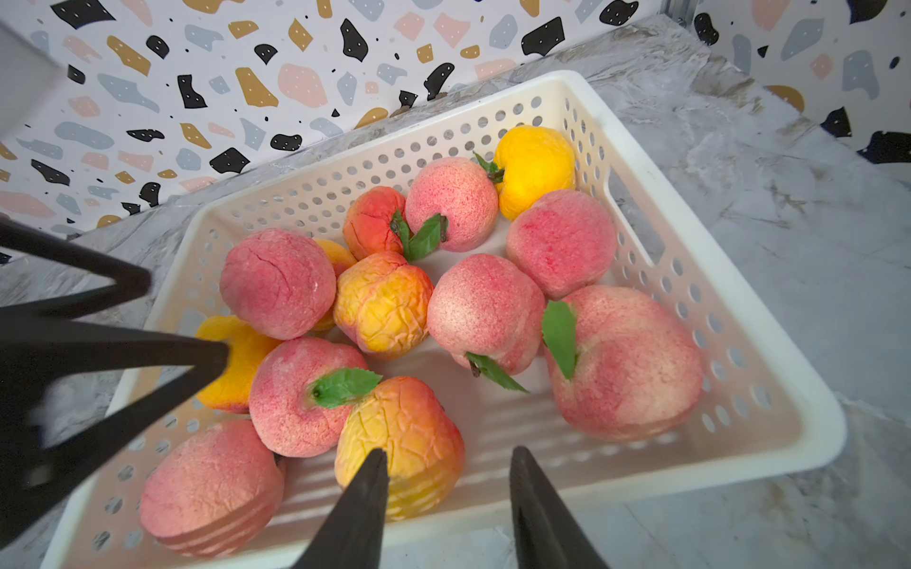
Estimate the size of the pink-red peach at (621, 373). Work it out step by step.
Real span: about 7.0 cm
Edges: (600, 438), (648, 296)
Span in pixels = sqrt((648 - 600)^2 + (438 - 296)^2) = 150 px
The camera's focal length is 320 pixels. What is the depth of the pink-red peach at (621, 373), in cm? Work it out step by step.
Distance = focal length * real span / span in pixels = 320 * 7.0 / 150 = 14.9 cm
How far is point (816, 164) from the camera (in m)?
0.239
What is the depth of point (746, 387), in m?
0.129
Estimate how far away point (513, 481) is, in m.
0.093
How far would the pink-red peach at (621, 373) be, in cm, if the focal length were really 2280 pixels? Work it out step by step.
Distance = focal length * real span / span in pixels = 2280 * 7.0 / 150 = 106.4 cm
